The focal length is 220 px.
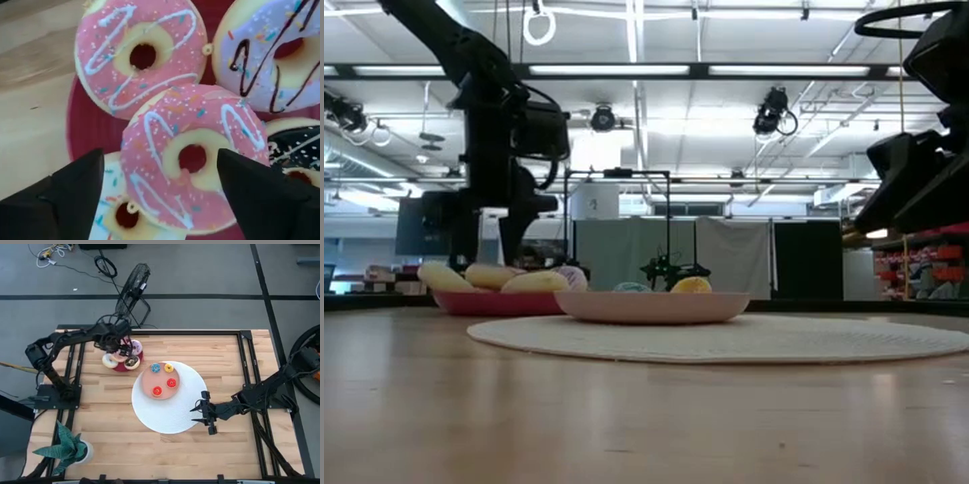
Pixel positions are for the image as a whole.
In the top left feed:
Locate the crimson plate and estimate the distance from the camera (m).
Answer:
[86, 120], 0.155 m

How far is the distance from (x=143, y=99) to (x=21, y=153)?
123 millimetres

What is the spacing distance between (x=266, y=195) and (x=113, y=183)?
0.091m

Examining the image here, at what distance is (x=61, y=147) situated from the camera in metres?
0.174

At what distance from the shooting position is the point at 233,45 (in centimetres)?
11.4

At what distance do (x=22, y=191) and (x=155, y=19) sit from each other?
100 mm

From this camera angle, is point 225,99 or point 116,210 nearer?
point 225,99

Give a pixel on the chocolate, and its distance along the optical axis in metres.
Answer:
[303,157], 0.133 metres

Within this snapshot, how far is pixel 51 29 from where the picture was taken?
0.162m

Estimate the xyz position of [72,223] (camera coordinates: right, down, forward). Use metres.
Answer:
(-0.028, 0.034, 0.069)

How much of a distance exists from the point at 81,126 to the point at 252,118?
11.0 cm

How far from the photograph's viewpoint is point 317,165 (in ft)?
0.437

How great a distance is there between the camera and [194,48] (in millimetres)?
126

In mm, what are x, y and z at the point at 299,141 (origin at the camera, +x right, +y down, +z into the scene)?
(80, 13, 133)

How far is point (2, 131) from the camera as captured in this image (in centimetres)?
17.3

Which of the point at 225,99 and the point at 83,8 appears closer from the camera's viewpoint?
the point at 225,99

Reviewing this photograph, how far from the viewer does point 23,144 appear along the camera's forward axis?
0.174m

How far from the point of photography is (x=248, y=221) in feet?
0.275

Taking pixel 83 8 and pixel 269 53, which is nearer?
pixel 269 53
